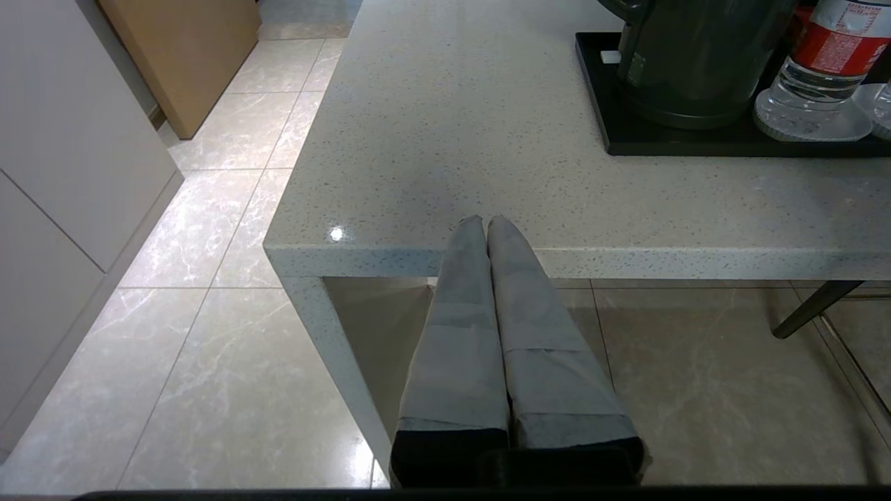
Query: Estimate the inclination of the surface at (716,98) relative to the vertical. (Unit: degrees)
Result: 3
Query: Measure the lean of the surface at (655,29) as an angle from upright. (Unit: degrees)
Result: 2
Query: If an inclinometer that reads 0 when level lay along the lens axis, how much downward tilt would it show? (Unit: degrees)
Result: 49
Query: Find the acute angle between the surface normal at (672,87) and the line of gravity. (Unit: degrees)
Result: 88
